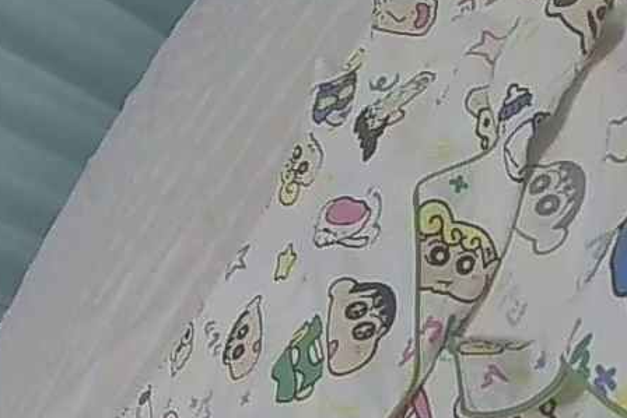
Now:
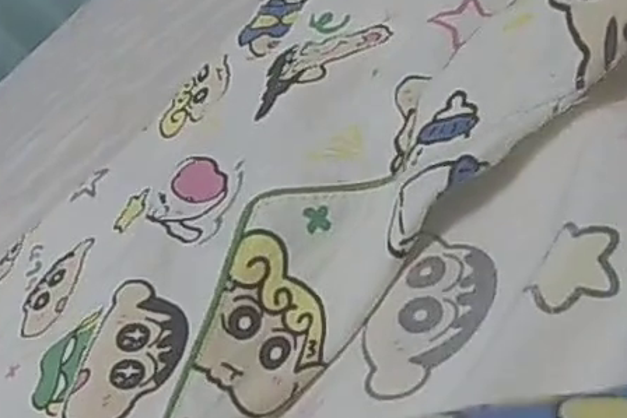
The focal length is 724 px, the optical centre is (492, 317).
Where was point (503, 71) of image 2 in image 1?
[535, 62]
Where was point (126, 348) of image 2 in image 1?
[355, 317]
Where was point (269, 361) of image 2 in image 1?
[464, 270]
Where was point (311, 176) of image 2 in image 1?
[436, 168]
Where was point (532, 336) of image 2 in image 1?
[617, 177]
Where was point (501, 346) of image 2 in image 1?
[601, 191]
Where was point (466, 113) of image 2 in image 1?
[523, 93]
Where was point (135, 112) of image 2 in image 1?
[229, 211]
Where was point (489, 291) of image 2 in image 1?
[579, 176]
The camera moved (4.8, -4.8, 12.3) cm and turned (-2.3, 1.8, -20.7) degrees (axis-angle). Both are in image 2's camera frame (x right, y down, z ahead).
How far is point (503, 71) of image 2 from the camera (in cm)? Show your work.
Same point in image 1: (535, 62)
Lens distortion: too large to triangulate
Depth by eye ≈ 18.6 cm
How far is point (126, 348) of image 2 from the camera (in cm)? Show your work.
Same point in image 1: (355, 317)
Lens distortion: too large to triangulate
Depth by eye ≈ 21.8 cm
